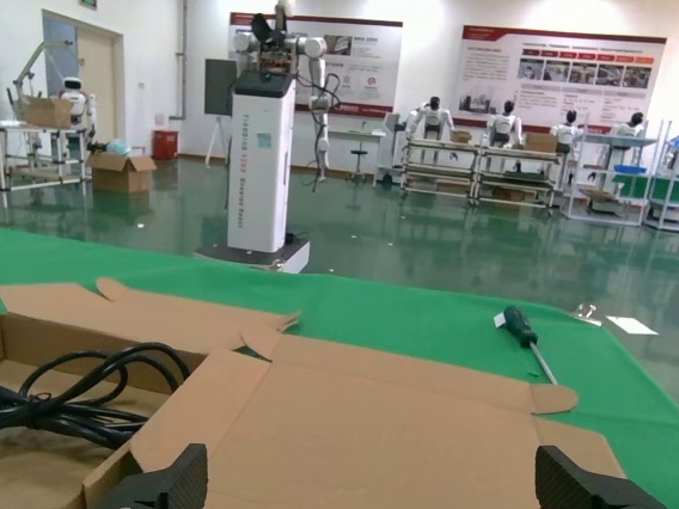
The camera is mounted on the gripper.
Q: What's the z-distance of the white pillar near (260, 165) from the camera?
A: 8.2 ft
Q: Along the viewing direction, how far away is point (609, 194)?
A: 18.5 ft
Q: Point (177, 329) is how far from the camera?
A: 1.8 ft
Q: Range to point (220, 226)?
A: 13.6 ft
